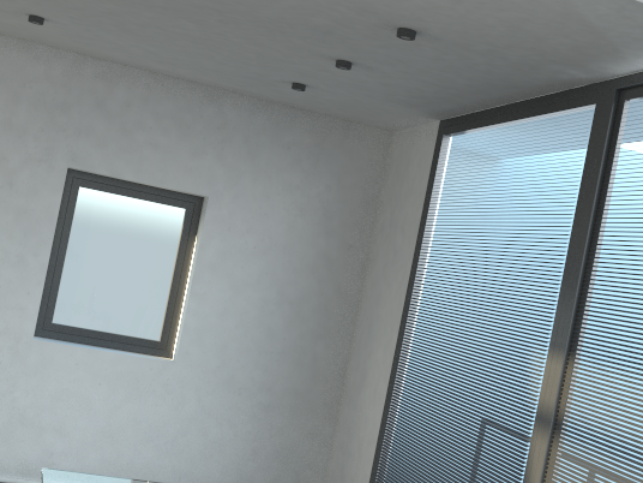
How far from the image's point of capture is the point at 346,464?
6852mm

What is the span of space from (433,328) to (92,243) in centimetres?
243

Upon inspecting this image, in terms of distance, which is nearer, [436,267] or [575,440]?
[575,440]

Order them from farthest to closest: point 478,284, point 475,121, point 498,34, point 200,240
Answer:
point 200,240 > point 475,121 > point 478,284 > point 498,34

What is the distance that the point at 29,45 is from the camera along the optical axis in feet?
22.0

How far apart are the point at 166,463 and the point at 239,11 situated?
3.38 meters

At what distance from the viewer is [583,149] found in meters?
4.67

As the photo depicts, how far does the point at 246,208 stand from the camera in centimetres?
707

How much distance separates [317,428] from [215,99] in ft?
7.56

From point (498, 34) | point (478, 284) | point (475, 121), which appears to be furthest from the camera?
point (475, 121)

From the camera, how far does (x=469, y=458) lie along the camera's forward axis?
5.10 meters

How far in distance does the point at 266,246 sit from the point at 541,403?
9.71 ft

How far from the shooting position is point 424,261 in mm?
6281

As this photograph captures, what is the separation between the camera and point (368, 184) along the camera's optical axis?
7.29 metres

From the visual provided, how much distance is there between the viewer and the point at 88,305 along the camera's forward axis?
702 cm

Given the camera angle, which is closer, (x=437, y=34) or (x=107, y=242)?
(x=437, y=34)

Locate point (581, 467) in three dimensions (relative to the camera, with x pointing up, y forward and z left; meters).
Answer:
(-0.90, 4.18, -1.04)

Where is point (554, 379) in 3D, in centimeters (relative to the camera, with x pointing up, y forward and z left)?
(-59, 447, -99)

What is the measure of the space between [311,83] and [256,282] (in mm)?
1572

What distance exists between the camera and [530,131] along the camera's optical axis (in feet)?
17.2

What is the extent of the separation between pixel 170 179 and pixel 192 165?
0.17 meters

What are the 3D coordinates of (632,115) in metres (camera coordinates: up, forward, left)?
(0.52, 4.35, -1.29)

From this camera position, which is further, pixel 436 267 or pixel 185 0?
pixel 436 267
